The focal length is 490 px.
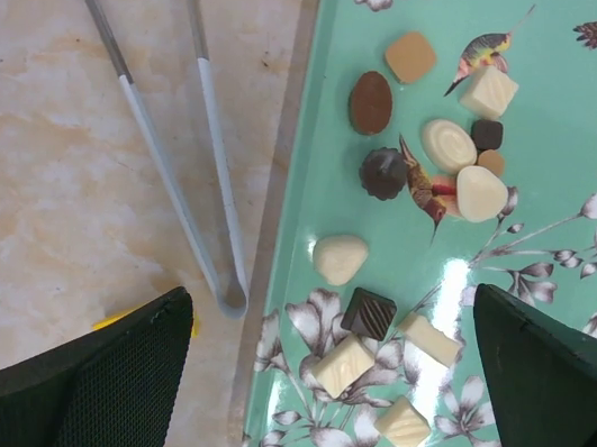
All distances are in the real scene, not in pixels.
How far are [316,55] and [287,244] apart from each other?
11.3cm

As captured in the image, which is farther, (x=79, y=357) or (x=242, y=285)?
(x=242, y=285)

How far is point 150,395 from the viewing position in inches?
4.59

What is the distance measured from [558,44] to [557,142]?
0.208ft

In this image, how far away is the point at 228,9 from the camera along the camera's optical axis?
0.293 metres

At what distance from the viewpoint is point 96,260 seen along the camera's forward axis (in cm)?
28.9

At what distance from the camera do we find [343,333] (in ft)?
0.977

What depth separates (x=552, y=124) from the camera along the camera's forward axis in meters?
0.306

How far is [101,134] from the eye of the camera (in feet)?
0.945

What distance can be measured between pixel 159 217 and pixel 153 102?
0.219 feet

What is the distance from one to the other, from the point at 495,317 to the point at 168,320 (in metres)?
0.086

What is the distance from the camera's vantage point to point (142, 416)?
11.1 cm

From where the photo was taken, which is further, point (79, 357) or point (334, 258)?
point (334, 258)

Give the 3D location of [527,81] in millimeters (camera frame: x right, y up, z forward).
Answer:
(148, 92, 304)

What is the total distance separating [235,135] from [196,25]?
6.7 cm

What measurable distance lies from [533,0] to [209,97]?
215 millimetres

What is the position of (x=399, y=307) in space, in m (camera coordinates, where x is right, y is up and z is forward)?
(0.064, -0.053, 0.301)

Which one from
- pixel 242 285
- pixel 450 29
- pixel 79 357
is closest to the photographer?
pixel 79 357

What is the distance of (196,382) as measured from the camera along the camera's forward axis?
296 millimetres

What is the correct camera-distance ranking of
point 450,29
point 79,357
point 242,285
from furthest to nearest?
point 450,29 → point 242,285 → point 79,357

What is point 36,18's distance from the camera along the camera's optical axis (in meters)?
0.284

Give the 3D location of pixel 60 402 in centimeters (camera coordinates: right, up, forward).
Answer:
(-3.8, -2.8, 7.9)

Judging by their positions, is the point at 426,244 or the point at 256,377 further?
the point at 426,244
